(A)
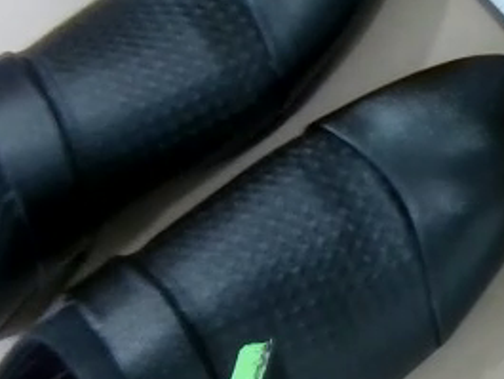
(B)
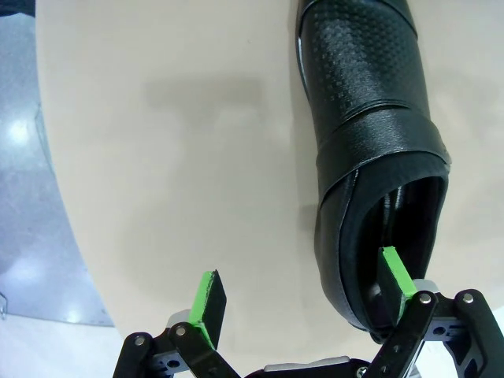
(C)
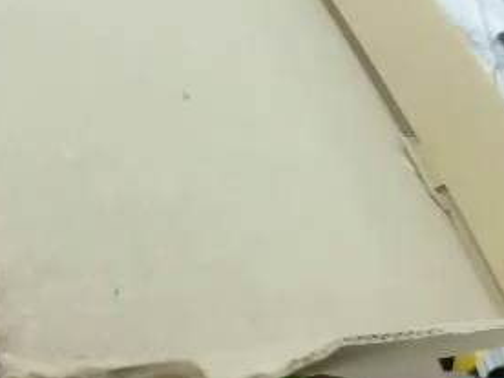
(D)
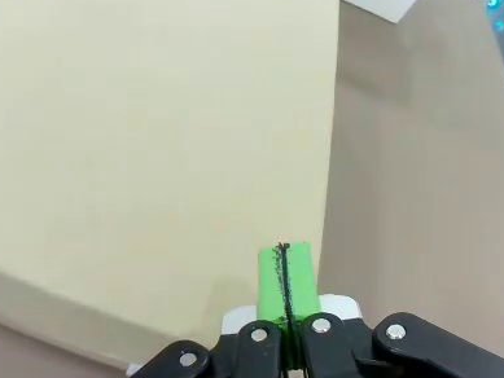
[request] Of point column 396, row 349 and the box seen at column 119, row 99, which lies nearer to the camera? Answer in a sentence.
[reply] It's point column 396, row 349.
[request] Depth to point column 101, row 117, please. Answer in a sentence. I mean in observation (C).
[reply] It's 14.2 cm away.
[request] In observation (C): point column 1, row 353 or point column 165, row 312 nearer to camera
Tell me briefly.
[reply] point column 1, row 353
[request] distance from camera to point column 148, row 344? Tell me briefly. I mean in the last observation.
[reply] Approximately 18.6 cm.
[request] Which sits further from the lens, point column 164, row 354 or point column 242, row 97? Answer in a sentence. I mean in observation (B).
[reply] I'd go with point column 242, row 97.
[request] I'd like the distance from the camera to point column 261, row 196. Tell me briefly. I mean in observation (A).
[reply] 21.9 cm.
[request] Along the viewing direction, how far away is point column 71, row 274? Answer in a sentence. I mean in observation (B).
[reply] Point column 71, row 274 sits about 132.4 cm away.
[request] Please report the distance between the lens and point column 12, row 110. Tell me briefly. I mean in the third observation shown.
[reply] 12.1 cm, roughly.
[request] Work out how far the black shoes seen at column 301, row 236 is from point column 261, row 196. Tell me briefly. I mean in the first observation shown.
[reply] roughly 1.8 cm
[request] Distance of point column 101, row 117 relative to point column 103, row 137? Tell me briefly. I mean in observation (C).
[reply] Around 0.6 cm.
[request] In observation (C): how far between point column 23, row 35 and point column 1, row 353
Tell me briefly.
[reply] roughly 7.7 cm
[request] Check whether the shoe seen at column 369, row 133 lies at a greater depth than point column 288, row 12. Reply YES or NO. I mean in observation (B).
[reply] NO
